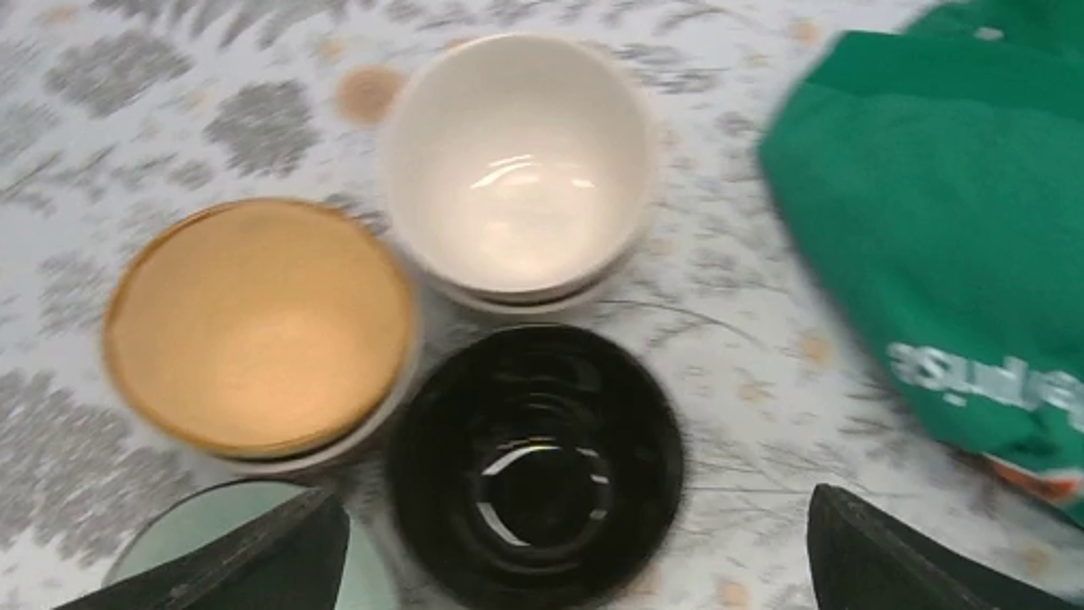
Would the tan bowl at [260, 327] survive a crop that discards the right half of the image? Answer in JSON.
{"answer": "yes"}

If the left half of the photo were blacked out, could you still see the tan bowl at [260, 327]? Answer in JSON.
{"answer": "no"}

